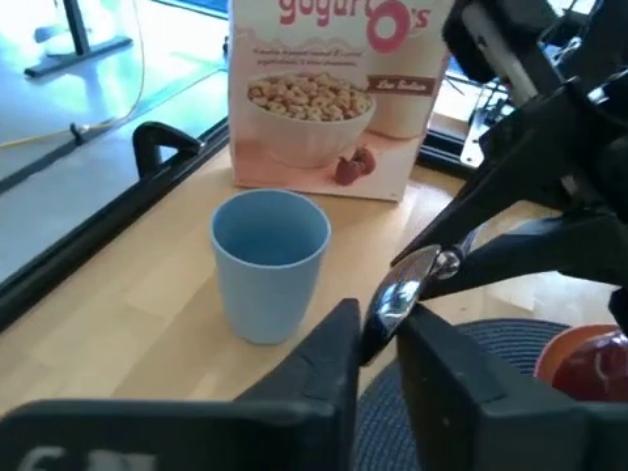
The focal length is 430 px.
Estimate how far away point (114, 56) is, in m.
2.61
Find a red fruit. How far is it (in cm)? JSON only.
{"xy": [607, 373], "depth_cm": 25.9}
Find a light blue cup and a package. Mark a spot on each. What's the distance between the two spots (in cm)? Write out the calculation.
Light blue cup: at (270, 224), depth ≈ 31.5 cm
Package: at (336, 71), depth ≈ 39.3 cm
Gap across the image ≈ 15.3 cm
Depth gap = 39.3 − 31.5 = 7.8 cm
Straight-line distance = √(gap across the image² + depth gap²) = √(15.3² + 7.8²) = 17.2 cm
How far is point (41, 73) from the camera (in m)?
2.31
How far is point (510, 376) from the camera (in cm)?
6.6
